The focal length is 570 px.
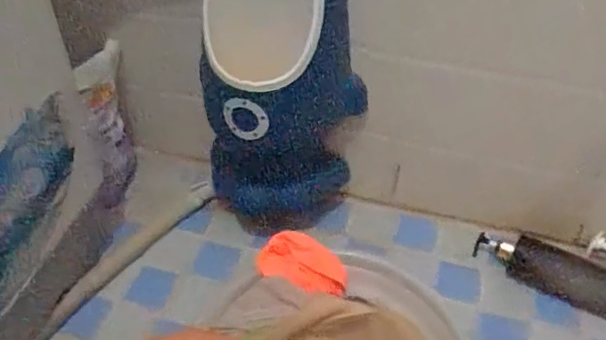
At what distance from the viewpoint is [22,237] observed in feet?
2.27

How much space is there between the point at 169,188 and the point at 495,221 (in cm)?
57.2

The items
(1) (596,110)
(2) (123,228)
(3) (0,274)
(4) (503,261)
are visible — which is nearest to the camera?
(3) (0,274)

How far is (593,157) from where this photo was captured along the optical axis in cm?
88.0

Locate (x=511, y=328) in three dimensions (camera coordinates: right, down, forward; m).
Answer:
(0.327, 0.249, 0.896)

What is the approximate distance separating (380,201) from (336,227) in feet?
0.32

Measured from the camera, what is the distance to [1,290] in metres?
0.68

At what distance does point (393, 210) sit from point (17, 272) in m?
0.61

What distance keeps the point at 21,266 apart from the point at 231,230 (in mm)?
387

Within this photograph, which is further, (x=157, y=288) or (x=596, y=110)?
(x=157, y=288)

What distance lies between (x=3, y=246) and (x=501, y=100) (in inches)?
27.79

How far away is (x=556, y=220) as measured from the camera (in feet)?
3.09

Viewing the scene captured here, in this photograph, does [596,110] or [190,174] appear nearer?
[596,110]

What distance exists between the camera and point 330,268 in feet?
2.59

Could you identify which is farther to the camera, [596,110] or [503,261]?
[503,261]

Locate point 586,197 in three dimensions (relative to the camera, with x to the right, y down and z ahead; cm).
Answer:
(45.0, 4.3, 90.8)

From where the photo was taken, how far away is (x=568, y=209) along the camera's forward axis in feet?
3.05

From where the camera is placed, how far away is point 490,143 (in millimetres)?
914

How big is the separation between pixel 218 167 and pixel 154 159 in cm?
11.7

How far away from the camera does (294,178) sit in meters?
1.01

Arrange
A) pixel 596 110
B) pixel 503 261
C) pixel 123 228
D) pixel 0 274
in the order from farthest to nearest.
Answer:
pixel 123 228
pixel 503 261
pixel 596 110
pixel 0 274

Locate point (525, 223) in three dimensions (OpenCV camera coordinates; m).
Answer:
(0.373, 0.091, 0.962)

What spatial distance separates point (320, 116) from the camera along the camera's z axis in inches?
35.96
